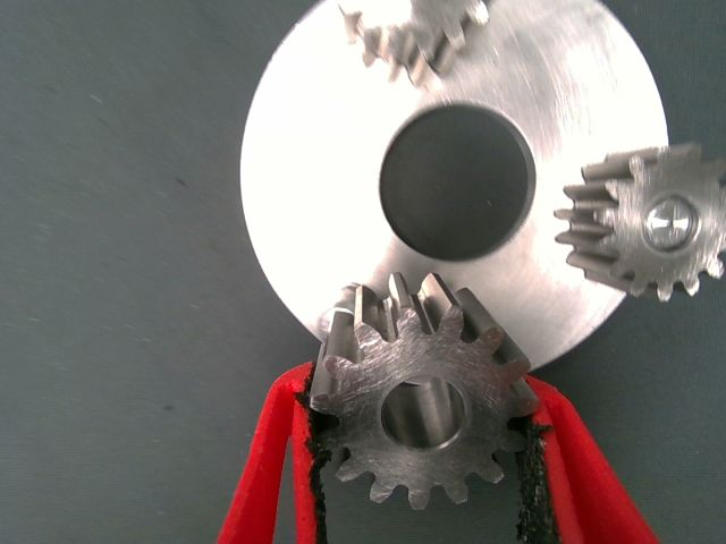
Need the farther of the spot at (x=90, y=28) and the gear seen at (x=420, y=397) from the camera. The spot at (x=90, y=28) is more distant.
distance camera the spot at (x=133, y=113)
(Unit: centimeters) 13.7 centimeters or so.
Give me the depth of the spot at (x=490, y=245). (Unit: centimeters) Its depth is about 14.6 centimeters.
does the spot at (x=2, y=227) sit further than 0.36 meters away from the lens Nope.
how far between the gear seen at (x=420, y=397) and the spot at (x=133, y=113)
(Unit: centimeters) It comes to 12.3 centimeters.
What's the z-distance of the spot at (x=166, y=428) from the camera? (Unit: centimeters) Looks like 15.6 centimeters.
